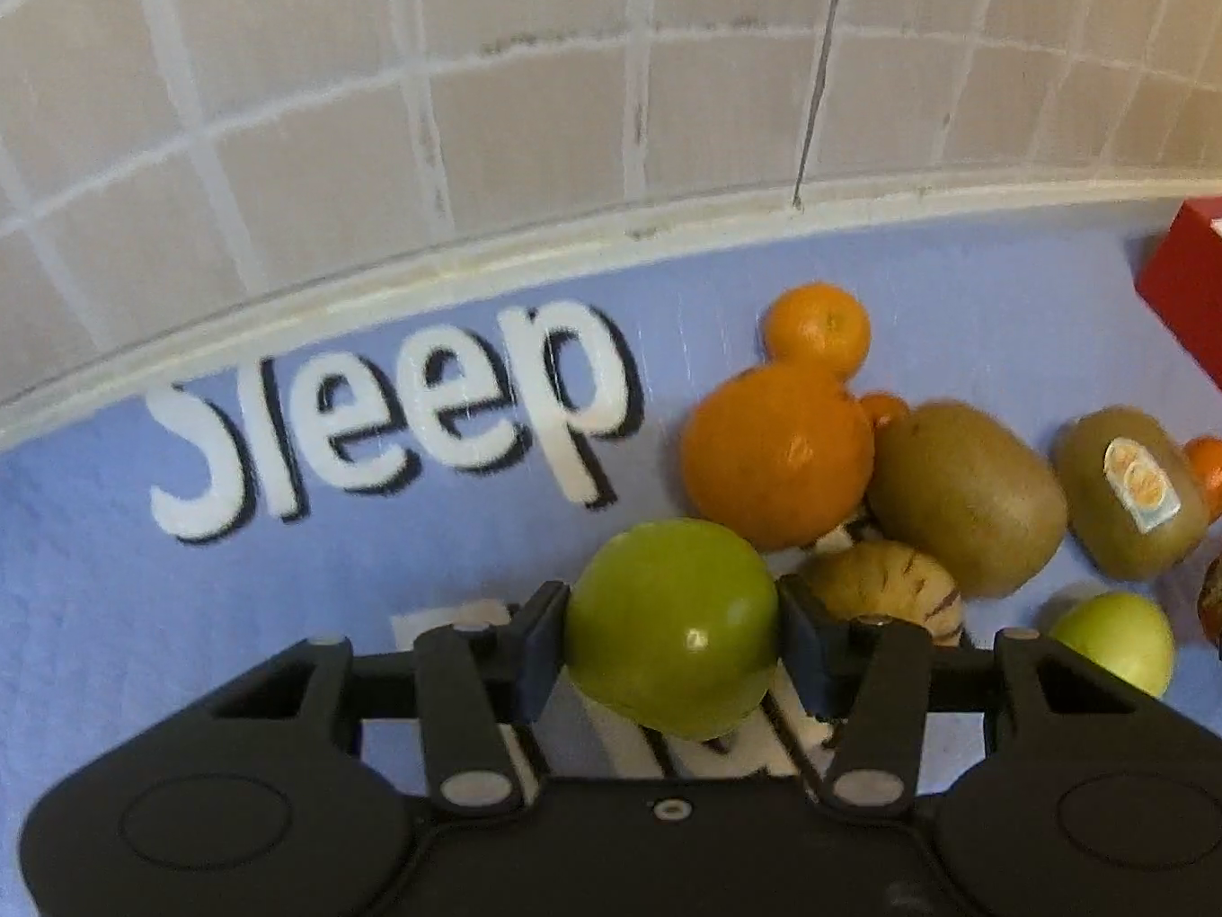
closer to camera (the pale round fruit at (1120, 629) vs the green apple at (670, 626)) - The green apple.
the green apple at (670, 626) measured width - 4.4 cm.
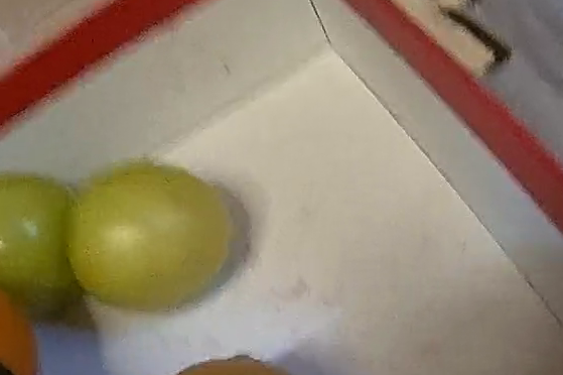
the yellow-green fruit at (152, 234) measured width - 4.8 cm.
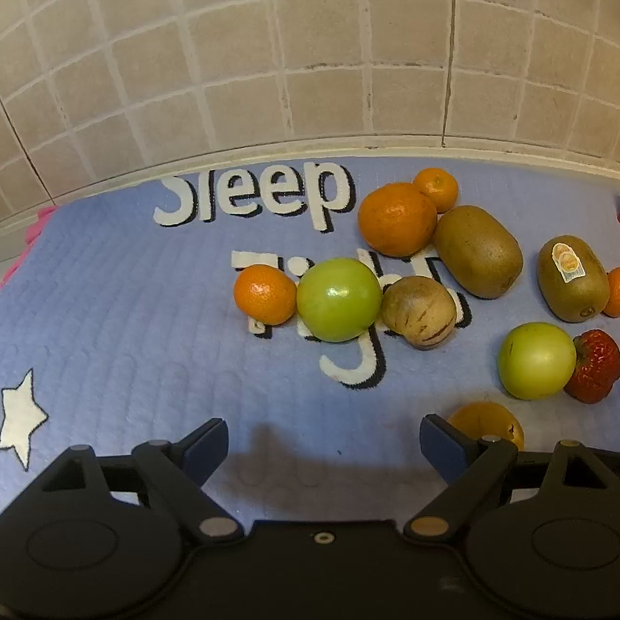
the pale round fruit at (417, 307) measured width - 4.6 cm.
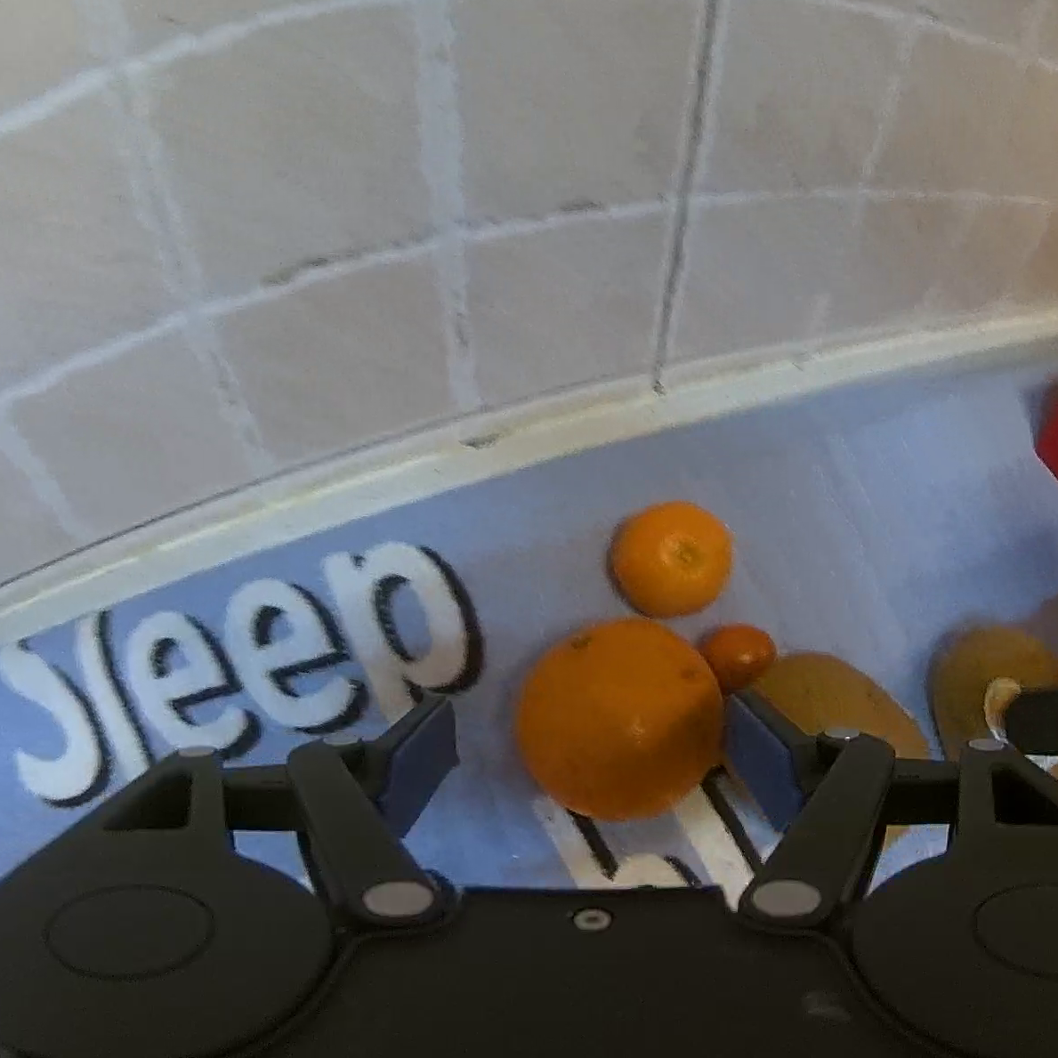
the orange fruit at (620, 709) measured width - 5.6 cm.
